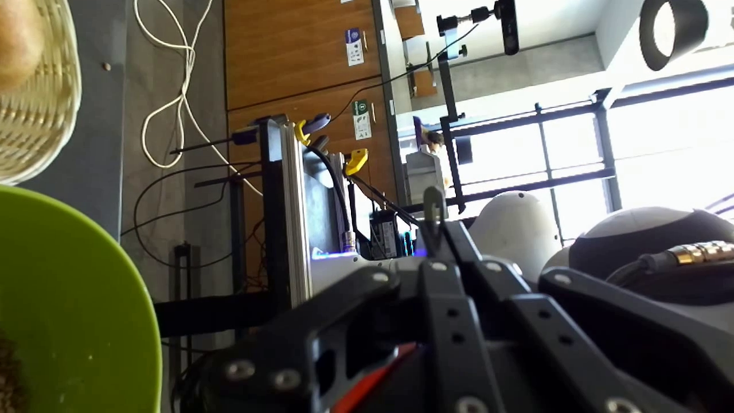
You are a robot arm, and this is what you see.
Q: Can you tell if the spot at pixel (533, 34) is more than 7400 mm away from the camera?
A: No
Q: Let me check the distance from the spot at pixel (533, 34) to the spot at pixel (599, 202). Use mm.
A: About 1838 mm.
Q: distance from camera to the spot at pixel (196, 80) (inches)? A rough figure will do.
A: Its depth is about 80 in.
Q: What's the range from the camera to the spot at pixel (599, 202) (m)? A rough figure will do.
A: It's 4.26 m away.
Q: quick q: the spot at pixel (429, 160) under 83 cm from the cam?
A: No
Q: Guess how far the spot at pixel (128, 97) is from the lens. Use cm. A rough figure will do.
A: Roughly 160 cm.
